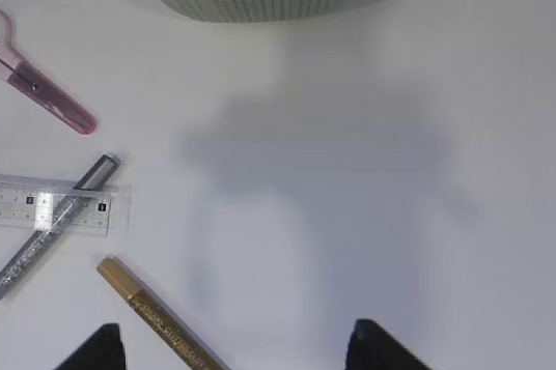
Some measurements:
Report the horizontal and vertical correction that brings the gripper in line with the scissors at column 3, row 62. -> 15.6 cm to the left; 3.1 cm up
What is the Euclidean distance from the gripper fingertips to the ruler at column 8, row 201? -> 27.5 cm
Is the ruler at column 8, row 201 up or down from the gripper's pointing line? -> down
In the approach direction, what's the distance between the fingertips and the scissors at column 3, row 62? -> 28.3 cm
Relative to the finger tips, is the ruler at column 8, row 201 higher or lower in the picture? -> higher
